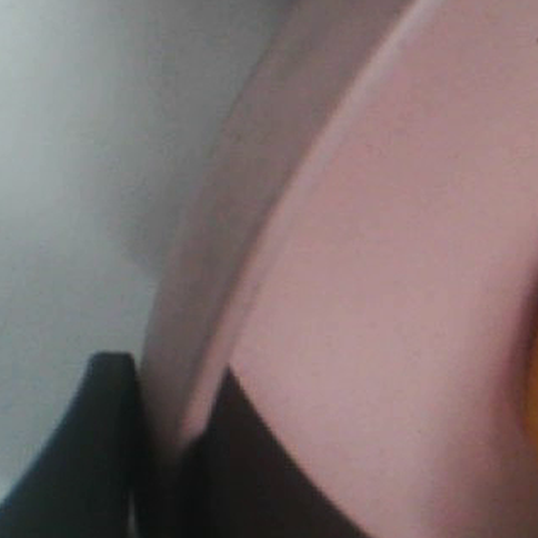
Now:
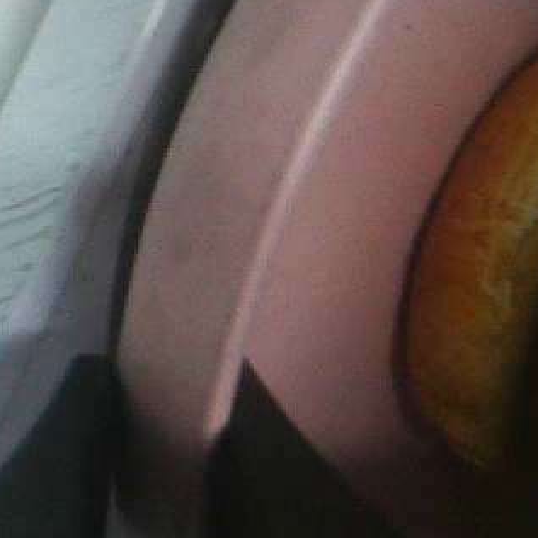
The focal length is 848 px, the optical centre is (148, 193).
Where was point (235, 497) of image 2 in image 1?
on the gripper
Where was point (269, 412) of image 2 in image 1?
on the gripper
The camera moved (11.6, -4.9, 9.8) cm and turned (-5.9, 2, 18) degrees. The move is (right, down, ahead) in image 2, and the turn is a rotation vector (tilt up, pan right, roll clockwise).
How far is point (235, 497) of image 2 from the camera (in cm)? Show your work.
Same point in image 1: it moves with the camera, so can't triangulate
Depth ≈ 8.6 cm
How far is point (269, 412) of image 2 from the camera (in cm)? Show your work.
Same point in image 1: it moves with the camera, so can't triangulate
Depth ≈ 9.9 cm
